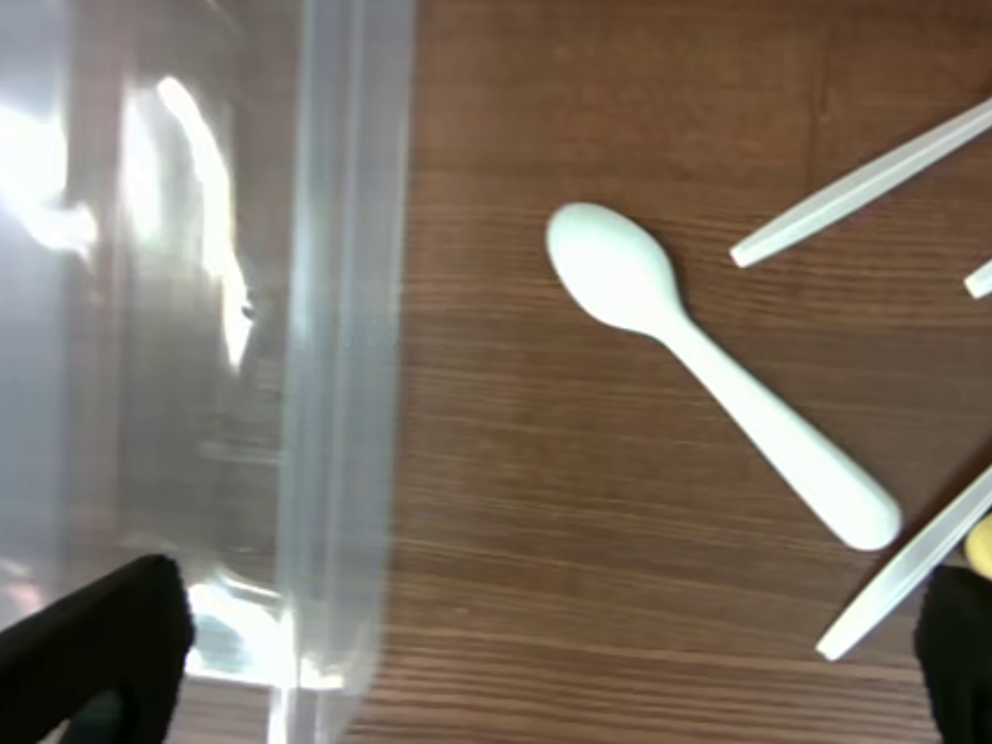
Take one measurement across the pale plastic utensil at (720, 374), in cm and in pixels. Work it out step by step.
Physical size ≈ 16.2 cm
Edge pixels: (557, 211), (887, 542)
Size in pixels = √((887 − 557)² + (542 − 211)²) = 467 px
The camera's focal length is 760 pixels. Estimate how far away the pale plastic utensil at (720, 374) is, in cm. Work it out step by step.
Distance from the camera = focal length × physical size / size in pixels = 760 × 16.2 / 467 = 26.4 cm
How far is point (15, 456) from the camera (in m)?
0.30
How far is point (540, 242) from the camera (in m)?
0.27
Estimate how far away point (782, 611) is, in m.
0.27
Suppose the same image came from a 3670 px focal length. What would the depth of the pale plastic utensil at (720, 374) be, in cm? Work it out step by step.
Distance from the camera = focal length × physical size / size in pixels = 3670 × 16.2 / 467 = 127.3 cm
